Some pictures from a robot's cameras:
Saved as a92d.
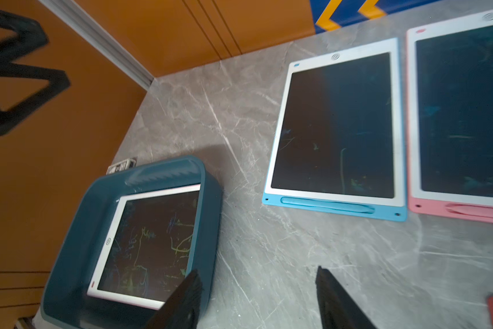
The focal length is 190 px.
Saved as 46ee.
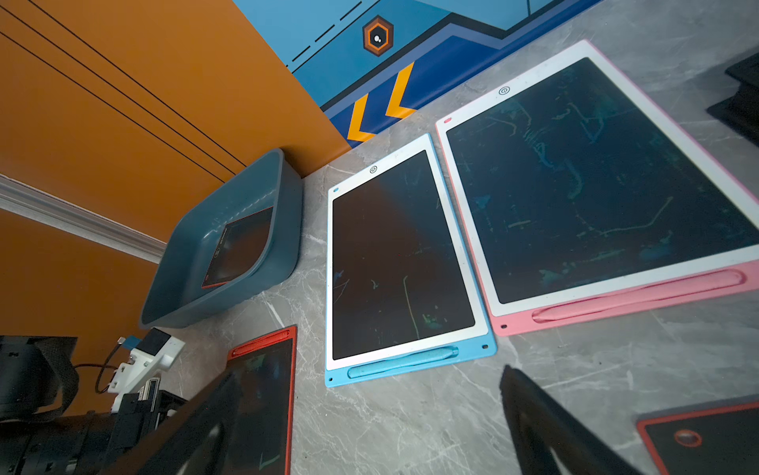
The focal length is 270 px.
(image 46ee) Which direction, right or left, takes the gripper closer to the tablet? right
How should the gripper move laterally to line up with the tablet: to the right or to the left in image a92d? right
